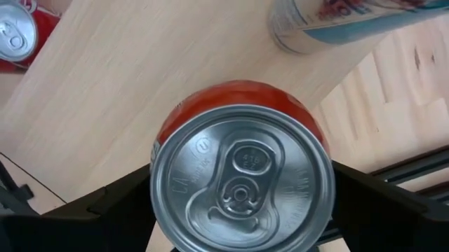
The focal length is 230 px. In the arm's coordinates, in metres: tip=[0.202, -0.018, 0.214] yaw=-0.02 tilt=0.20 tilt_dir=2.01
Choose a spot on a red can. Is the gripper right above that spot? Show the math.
Red can: pixel (29, 22)
Going straight down, the gripper lands at: (244, 166)
Offset right in the image ≈ -0.195 m
Offset up in the image ≈ 0.095 m
Image right, in the arm's axes = (cos(yaw), sin(yaw)) = (cos(-0.02), sin(-0.02)) = (1.000, -0.020)
Image up, in the arm's axes = (-sin(yaw), cos(yaw)) = (0.020, 1.000)
Move = offset right × image right + offset up × image up = -0.195 × (1.000, -0.020) + 0.095 × (0.020, 1.000) = (-0.193, 0.099) m
Target = tip + move = (0.202, -0.018) + (-0.193, 0.099) = (0.009, 0.081) m
Length of the move = √((-0.193)² + 0.099²) = 0.217 m
Lined up (within 0.02 m)? 0.217 ≥ 0.02, so no
